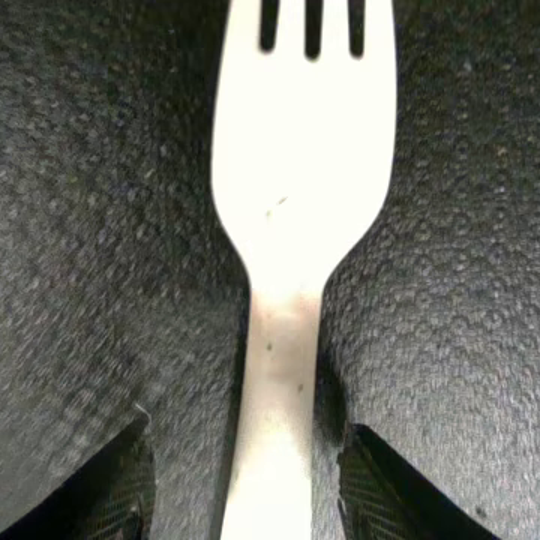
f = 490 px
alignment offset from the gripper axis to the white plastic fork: 0.3 inches right, 2.3 inches up.
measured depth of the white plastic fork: 3.0 inches.
